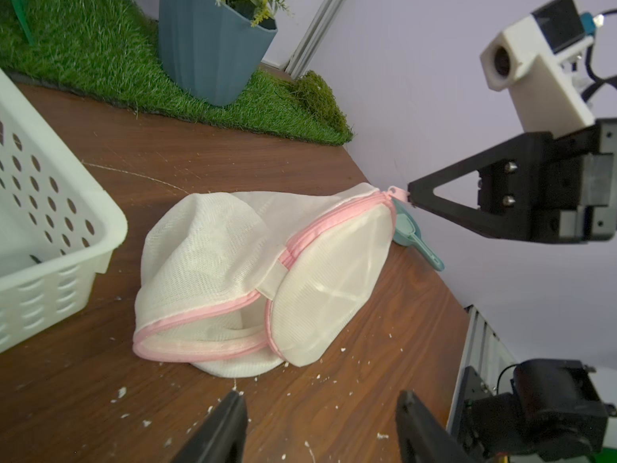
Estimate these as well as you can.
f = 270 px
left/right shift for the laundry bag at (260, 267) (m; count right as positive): -0.037
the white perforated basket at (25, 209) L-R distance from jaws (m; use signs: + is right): -0.182
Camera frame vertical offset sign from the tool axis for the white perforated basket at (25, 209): up
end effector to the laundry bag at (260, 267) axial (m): 0.086
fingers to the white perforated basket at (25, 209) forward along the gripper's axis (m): 0.096
